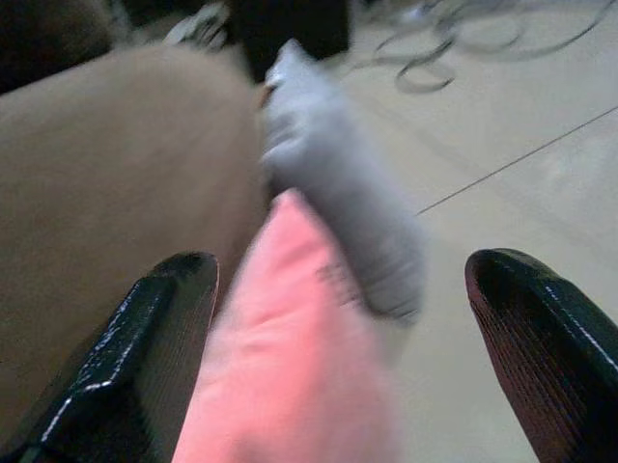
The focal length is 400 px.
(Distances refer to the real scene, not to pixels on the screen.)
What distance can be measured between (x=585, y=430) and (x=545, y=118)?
1.056 m

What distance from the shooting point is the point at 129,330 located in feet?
0.211

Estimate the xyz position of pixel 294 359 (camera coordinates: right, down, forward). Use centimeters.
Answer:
(-1.0, 7.8, 24.0)

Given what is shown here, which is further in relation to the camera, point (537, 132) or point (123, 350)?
point (537, 132)

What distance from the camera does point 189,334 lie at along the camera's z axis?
0.261 feet

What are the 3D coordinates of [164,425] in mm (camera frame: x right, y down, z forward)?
(-25, 34, 68)

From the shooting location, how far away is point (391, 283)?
2.009 ft

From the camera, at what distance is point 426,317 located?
25.39 inches

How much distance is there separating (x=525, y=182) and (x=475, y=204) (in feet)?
0.401

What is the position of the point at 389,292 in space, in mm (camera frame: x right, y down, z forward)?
(124, 96, 615)

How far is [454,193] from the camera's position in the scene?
83.2cm

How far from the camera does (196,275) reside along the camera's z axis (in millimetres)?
86

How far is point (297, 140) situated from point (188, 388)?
1.272ft

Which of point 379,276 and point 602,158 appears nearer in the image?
point 379,276

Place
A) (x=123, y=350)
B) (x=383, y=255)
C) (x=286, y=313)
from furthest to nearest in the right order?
(x=383, y=255) → (x=286, y=313) → (x=123, y=350)

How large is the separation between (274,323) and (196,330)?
0.168 meters

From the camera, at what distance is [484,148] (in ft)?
2.956

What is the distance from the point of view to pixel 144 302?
0.070 meters

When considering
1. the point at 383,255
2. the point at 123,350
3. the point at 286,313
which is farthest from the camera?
the point at 383,255

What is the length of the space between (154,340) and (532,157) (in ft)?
3.155

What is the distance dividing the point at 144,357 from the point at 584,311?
0.074 metres

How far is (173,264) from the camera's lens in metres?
0.086

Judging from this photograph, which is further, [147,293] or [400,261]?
[400,261]
